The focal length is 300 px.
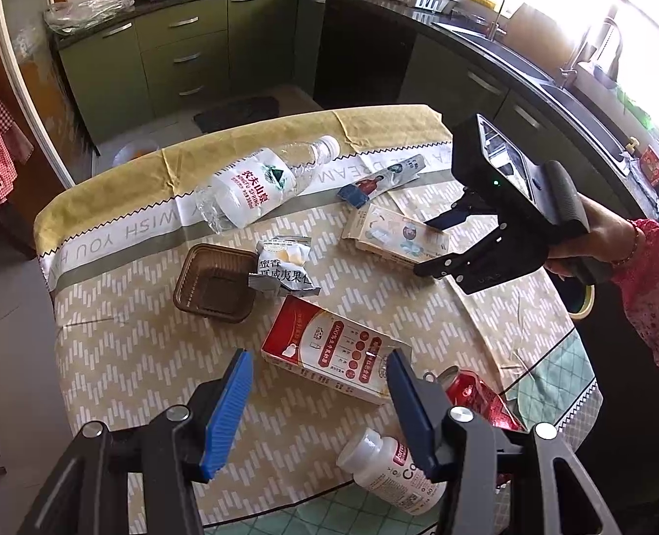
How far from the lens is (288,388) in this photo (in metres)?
0.239

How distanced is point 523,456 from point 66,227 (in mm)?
462

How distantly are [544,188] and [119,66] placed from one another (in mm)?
1699

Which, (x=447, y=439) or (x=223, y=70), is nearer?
(x=447, y=439)

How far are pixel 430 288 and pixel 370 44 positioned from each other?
1.170 metres

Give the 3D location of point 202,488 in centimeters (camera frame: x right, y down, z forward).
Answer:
(-10.4, 18.2, 18.3)

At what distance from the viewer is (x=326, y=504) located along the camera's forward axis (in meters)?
0.192

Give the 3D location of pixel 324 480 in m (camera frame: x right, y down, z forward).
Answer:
(-0.002, 0.175, 0.203)

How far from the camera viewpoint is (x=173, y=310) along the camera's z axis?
0.839 feet

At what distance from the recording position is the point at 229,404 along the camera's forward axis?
0.293ft

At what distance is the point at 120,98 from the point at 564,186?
1778 mm

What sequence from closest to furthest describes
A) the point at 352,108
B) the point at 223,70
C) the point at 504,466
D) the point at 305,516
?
the point at 504,466, the point at 305,516, the point at 352,108, the point at 223,70

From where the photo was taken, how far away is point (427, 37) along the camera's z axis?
0.756 meters

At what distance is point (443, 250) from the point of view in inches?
12.40

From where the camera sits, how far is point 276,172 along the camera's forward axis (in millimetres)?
288

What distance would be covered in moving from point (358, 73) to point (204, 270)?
1257 mm

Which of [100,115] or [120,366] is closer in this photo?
[120,366]

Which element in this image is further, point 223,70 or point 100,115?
point 223,70

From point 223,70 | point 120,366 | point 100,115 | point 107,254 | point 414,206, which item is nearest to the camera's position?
point 120,366

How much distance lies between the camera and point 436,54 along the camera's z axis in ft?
2.528

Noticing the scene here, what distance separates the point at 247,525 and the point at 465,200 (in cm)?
37.2

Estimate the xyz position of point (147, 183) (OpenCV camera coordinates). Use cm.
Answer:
(-22.4, -10.8, 31.4)

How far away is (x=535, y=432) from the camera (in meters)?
0.063
